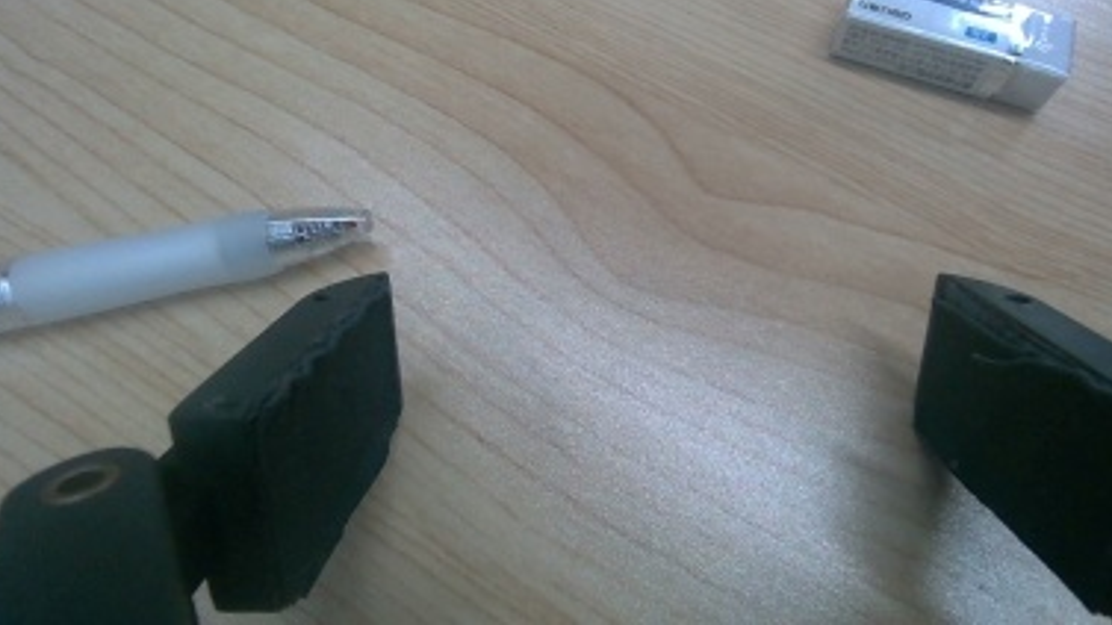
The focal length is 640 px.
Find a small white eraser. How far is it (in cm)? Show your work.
Pixel: (963, 42)
Edge pixels: (846, 12), (1069, 68)
Apparent size = sqrt((1069 - 846)^2 + (68 - 12)^2) = 230 px
True size: about 4.3 cm
Distance from the camera = focal length * true size / apparent size = 640 * 4.3 / 230 = 12.0 cm
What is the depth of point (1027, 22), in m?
0.127
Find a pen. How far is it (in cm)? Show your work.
Pixel: (69, 281)
Edge pixels: (166, 232), (179, 293)
Apparent size = sqrt((179 - 166)^2 + (293 - 232)^2) = 62 px
True size: about 1.0 cm
Distance from the camera = focal length * true size / apparent size = 640 * 1.0 / 62 = 10.3 cm
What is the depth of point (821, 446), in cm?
9.9
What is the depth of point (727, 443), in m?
0.099
